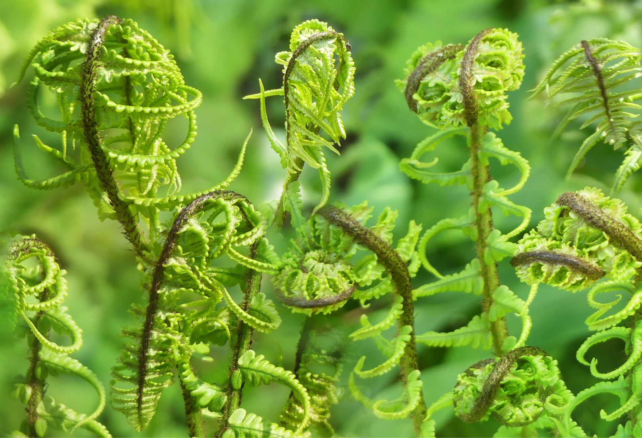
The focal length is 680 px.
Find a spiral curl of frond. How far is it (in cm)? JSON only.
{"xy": [204, 280], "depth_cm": 25.1}
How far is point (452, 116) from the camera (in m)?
0.278
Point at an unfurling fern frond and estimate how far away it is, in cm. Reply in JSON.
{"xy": [122, 108], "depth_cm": 23.5}
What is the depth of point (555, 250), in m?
0.257
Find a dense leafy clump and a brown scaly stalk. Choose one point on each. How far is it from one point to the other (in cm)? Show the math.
Dense leafy clump: at (447, 85), depth ≈ 28.0 cm
Brown scaly stalk: at (477, 191), depth ≈ 29.8 cm
Difference in the image plane ≈ 4.6 cm
Depth difference = 29.8 - 28.0 = 1.8 cm
Distance = √(difference in the image plane² + depth difference²) = √(4.6² + 1.8²) = 4.9 cm
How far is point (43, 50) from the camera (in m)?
0.251
